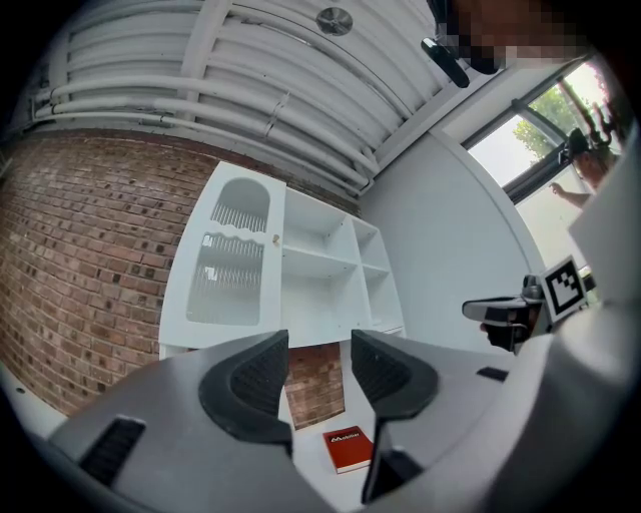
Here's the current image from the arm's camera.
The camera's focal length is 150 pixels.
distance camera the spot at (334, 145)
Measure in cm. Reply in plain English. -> Along the camera's viewing axis, the spot at (334, 145) is 101.3 centimetres out.
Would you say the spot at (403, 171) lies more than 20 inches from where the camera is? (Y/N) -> Y.
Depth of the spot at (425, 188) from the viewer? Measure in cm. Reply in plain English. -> The camera is separated from the spot at (425, 188) by 106.4 centimetres.
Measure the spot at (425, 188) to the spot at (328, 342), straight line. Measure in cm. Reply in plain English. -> The estimated distance from the spot at (328, 342) to the spot at (425, 188) is 136.1 centimetres.
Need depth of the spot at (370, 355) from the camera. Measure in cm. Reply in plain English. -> Seen from the camera, the spot at (370, 355) lies at a depth of 8.4 centimetres.
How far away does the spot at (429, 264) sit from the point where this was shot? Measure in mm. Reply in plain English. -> The spot at (429, 264) has a depth from the camera of 963 millimetres.
